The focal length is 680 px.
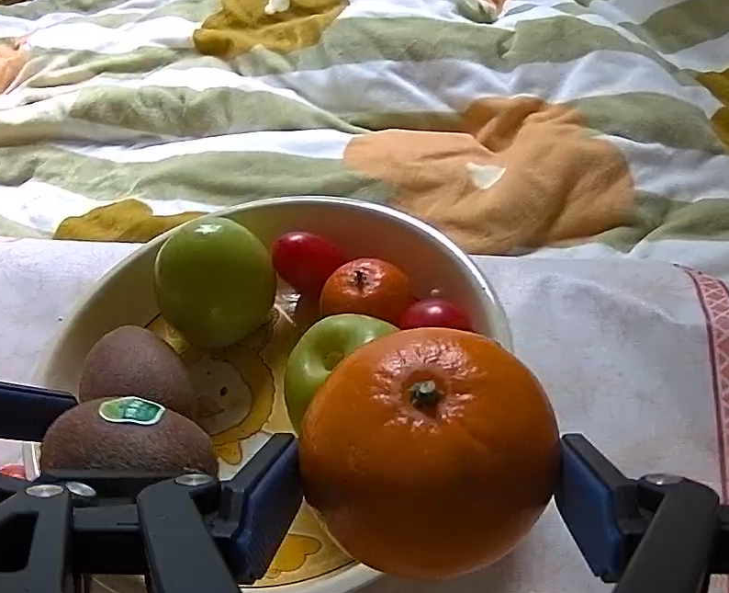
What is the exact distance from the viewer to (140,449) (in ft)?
0.600

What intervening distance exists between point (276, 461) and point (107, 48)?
1.027m

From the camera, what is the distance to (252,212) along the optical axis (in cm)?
32.9

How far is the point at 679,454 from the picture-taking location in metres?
0.241

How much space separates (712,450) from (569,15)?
2.170ft

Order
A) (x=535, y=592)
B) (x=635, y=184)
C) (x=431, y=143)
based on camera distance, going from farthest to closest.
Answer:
(x=431, y=143), (x=635, y=184), (x=535, y=592)

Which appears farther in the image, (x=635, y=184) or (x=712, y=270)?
(x=635, y=184)

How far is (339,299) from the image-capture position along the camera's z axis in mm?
282

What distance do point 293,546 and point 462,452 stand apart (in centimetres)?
14.2

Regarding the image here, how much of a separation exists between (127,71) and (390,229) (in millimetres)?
789

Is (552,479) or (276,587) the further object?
(276,587)

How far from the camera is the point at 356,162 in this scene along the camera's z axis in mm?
669

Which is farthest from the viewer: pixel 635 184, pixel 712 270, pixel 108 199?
pixel 108 199

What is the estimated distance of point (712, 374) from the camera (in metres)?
0.258

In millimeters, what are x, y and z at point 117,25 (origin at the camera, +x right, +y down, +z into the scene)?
(-422, -451, 1039)

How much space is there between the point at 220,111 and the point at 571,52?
16.53 inches

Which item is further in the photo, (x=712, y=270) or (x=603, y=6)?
(x=603, y=6)

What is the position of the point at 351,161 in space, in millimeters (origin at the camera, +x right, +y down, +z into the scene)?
(-14, -133, 670)

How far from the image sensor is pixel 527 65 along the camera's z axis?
73.5cm

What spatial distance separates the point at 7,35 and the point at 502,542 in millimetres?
1316

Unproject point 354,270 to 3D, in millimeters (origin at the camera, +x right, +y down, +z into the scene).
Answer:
(-4, -11, 281)

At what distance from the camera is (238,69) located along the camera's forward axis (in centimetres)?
87.3

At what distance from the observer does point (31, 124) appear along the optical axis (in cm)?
86.1
